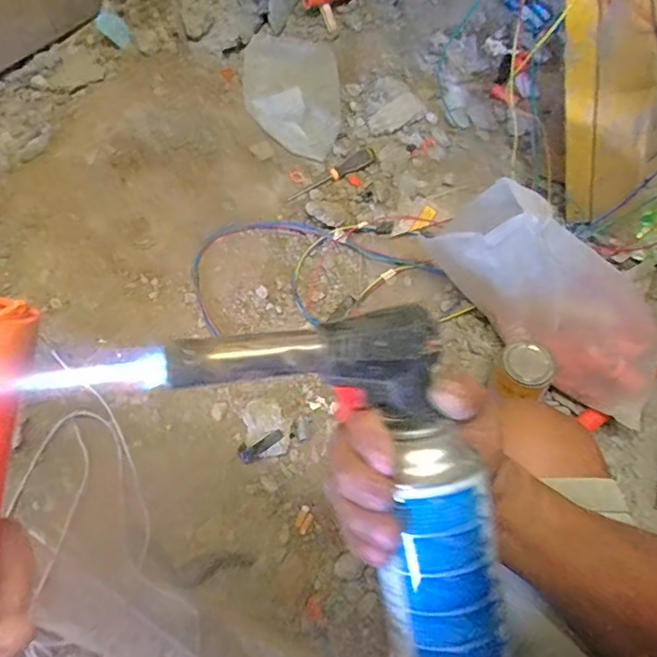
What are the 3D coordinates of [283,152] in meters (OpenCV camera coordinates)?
(-0.093, -0.362, 1.098)

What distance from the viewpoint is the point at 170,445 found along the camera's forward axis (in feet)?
2.770

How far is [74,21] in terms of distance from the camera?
123.0 centimetres

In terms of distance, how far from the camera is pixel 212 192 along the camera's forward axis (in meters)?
1.005

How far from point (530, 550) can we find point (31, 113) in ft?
4.133

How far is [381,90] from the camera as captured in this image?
121.1 cm

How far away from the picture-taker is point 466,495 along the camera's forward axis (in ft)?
0.870

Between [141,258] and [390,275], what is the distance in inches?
17.66

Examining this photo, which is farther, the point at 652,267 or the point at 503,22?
the point at 503,22

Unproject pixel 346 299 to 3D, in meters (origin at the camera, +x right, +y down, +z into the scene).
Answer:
(0.033, -0.053, 0.969)

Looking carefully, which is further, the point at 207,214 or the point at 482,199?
the point at 207,214

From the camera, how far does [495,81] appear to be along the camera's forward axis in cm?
118.5

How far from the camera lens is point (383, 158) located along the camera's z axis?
1.121 meters

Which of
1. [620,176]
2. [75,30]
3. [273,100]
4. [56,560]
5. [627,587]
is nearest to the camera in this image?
[627,587]

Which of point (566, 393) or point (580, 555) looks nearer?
point (580, 555)

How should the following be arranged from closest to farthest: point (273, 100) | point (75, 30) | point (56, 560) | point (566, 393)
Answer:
point (56, 560) → point (566, 393) → point (273, 100) → point (75, 30)

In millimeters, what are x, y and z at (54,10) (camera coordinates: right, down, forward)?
(-610, -708, 1190)

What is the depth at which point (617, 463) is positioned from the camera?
843 millimetres

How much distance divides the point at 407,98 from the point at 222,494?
927mm

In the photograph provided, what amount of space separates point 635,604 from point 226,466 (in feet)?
2.080

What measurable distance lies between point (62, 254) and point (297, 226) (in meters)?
0.416

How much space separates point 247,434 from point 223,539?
0.161 meters

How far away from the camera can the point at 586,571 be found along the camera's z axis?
359 millimetres
